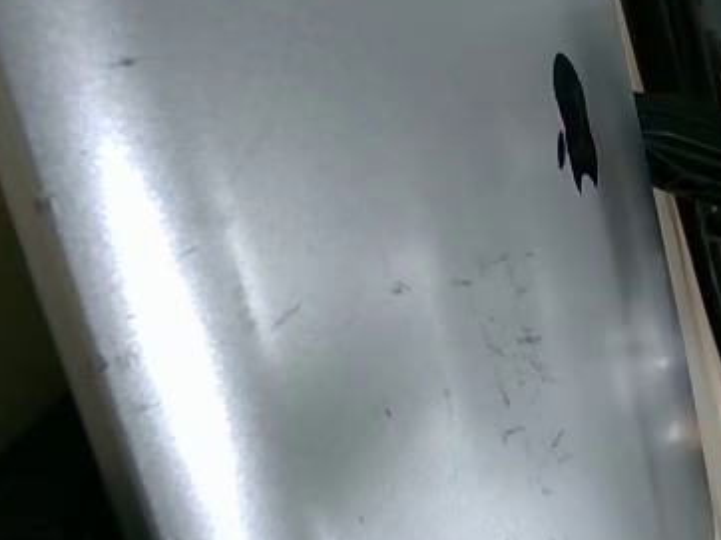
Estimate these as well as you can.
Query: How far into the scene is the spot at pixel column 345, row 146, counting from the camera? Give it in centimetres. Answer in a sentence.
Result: Along the camera's viewing axis, the spot at pixel column 345, row 146 is 7.6 cm out.
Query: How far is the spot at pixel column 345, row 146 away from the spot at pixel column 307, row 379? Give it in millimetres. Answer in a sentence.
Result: Taking depth into account, the spot at pixel column 345, row 146 and the spot at pixel column 307, row 379 are 22 mm apart.
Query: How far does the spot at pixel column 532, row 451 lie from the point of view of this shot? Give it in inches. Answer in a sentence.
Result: Looking through the camera, the spot at pixel column 532, row 451 is about 4.1 in away.
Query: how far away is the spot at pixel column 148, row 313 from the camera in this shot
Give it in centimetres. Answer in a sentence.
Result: In camera coordinates, the spot at pixel column 148, row 313 has a depth of 6.4 cm.
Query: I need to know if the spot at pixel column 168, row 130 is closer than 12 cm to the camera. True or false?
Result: true
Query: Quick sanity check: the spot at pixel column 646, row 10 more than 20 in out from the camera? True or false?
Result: false
